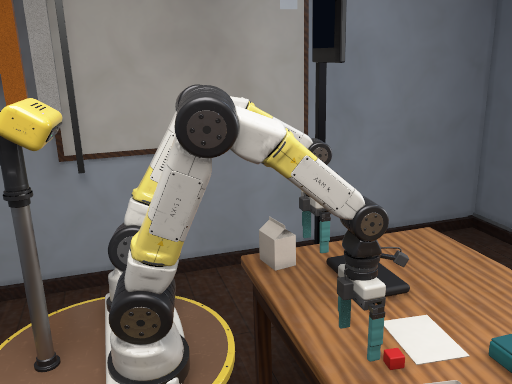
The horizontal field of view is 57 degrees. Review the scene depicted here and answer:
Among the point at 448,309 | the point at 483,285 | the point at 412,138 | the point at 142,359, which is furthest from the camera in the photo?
the point at 412,138

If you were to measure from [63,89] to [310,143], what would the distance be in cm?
227.4

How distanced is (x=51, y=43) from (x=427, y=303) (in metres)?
2.499

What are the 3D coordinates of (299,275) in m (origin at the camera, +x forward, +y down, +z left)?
(1.816, 0.321, -0.167)

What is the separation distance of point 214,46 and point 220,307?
1.740m

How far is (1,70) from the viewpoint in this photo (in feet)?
9.067

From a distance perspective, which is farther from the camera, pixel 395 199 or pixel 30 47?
pixel 395 199

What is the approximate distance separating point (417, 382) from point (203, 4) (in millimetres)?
2682

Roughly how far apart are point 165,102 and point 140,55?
1.113 ft

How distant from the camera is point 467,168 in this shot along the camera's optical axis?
4171mm

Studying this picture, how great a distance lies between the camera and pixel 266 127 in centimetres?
77.5

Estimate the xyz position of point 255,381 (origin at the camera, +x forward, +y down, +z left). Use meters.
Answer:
(2.349, 0.941, 0.002)

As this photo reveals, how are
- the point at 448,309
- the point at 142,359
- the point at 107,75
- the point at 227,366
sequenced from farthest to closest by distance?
the point at 107,75
the point at 448,309
the point at 227,366
the point at 142,359

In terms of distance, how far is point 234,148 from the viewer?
78.2 centimetres

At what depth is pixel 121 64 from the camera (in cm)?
306.7

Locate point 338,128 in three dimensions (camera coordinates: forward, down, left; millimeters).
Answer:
(3692, -495, -644)

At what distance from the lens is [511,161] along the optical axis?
3860mm

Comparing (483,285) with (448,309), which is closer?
(448,309)

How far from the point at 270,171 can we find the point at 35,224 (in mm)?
1697

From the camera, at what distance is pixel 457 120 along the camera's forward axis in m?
4.006

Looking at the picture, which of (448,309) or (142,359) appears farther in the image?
(448,309)

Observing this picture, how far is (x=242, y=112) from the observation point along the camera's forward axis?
786 millimetres

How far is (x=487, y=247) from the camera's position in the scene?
3.836m
